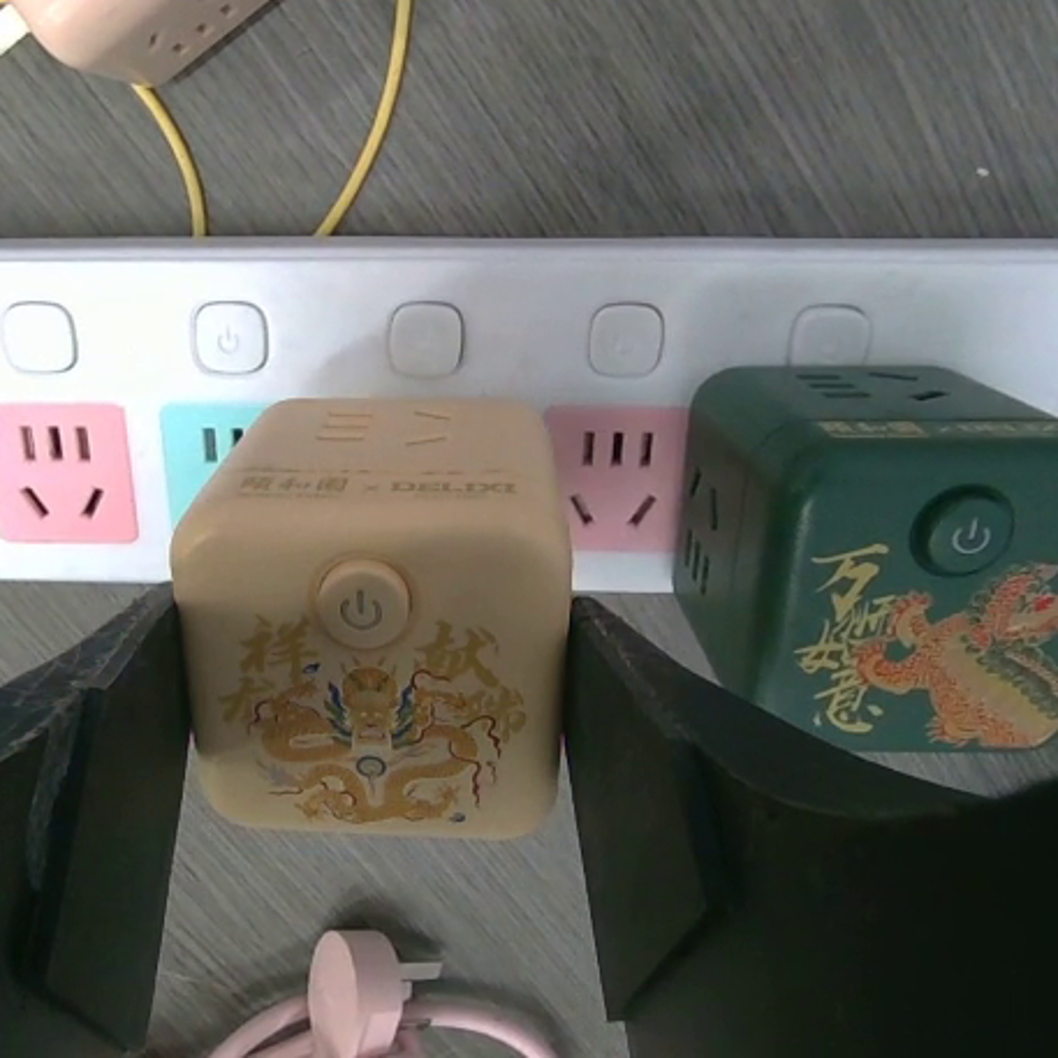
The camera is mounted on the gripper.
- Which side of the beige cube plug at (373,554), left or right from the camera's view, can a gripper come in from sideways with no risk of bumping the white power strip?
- Right
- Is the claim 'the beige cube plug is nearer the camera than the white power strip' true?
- Yes
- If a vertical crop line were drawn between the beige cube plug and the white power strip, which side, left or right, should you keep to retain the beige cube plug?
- Right
